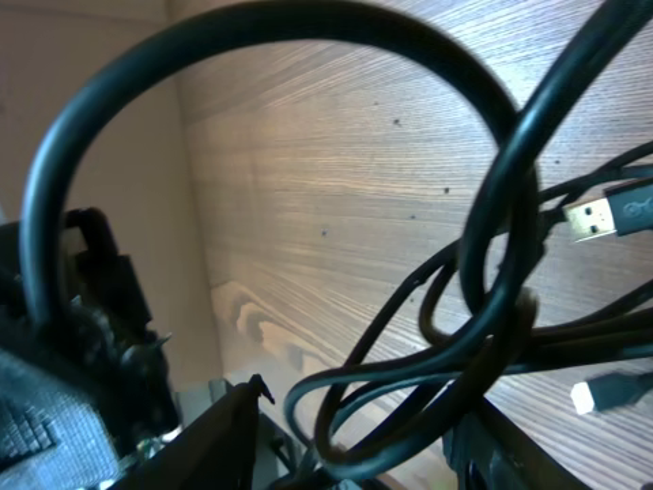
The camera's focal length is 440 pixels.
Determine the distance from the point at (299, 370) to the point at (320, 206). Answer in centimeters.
Around 27 centimeters, point to point.
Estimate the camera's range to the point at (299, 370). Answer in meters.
0.65 meters.
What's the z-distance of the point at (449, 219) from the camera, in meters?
The depth is 0.36 meters.
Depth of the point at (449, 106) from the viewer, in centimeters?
Roughly 34 centimeters from the viewpoint.
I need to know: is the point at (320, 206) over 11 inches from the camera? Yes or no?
yes
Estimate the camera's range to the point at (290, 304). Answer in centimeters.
The point at (290, 304) sits about 63 centimeters away.
